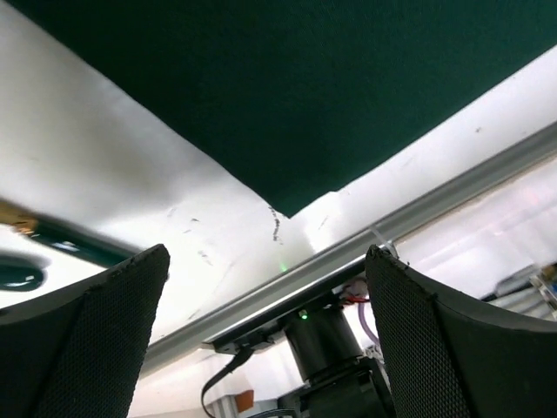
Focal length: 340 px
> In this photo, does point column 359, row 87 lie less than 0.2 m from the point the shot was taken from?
Yes.
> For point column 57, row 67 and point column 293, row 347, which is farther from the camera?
point column 293, row 347
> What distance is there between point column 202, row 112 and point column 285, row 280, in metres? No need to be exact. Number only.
0.20
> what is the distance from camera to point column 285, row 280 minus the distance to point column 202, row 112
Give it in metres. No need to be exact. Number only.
0.17
